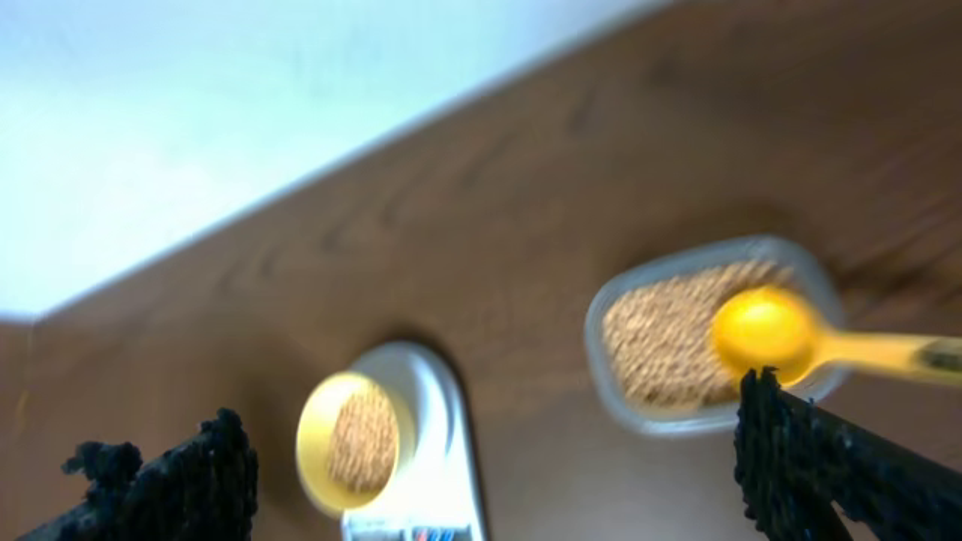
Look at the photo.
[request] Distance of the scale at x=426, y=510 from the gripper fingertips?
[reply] 0.414 m
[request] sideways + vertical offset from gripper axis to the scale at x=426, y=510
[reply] 0.049 m to the left and 0.327 m down
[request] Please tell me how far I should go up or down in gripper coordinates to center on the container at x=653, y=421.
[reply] 0.169 m down
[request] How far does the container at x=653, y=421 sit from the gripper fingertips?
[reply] 0.286 m
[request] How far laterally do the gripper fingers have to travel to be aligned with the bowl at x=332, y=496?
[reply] 0.133 m to the left
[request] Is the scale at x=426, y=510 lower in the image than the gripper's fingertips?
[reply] yes
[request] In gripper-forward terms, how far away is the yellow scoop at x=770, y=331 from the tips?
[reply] 0.210 m
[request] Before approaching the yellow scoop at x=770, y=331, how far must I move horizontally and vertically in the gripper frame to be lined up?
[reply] 0.197 m to the right and 0.104 m down
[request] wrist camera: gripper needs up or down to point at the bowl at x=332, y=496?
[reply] down
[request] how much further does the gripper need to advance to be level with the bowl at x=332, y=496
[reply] 0.245 m
